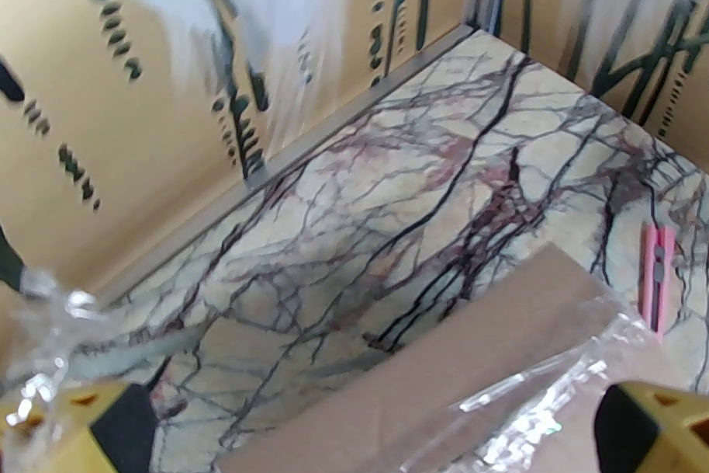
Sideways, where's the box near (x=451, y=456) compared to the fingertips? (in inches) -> Right by 2 in.
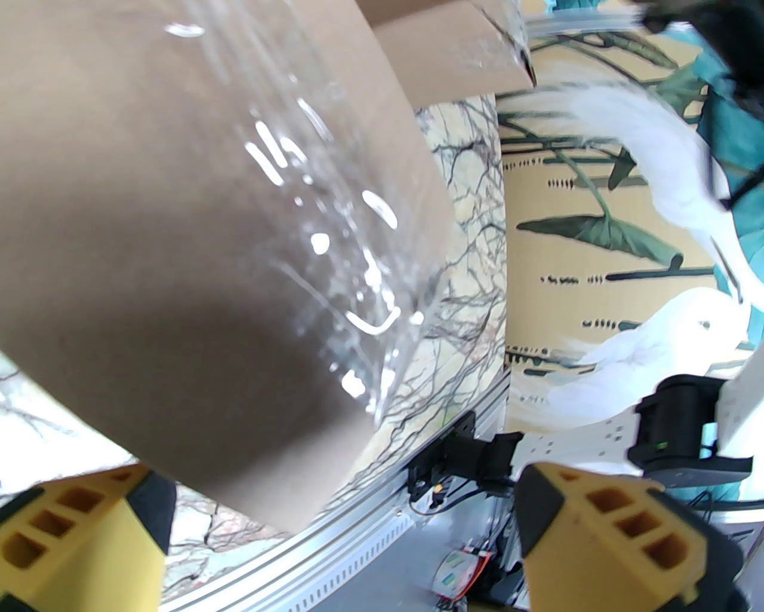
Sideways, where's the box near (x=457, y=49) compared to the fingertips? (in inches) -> Right by 4 in.
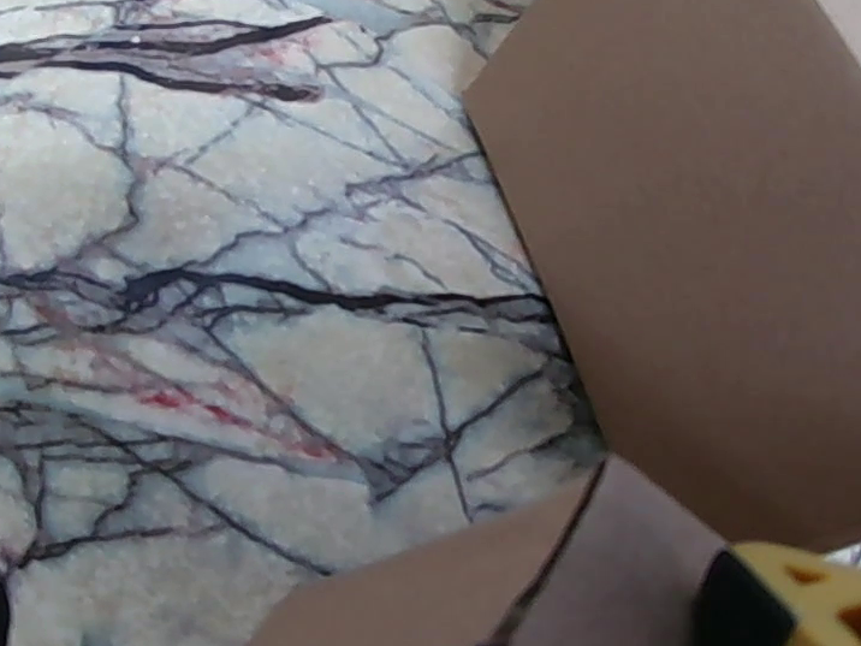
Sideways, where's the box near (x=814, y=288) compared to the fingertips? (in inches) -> Right by 6 in.
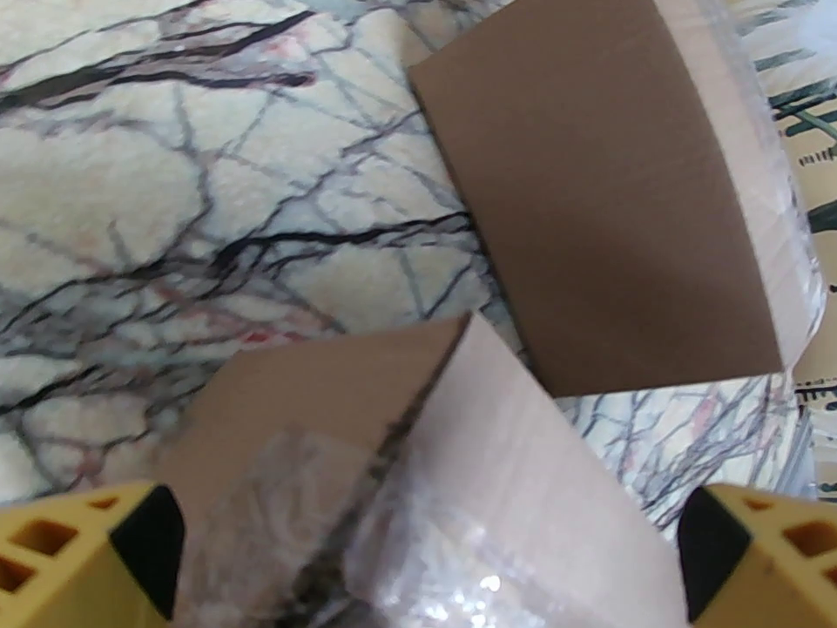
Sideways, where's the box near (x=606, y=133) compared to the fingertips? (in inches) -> Right by 4 in.
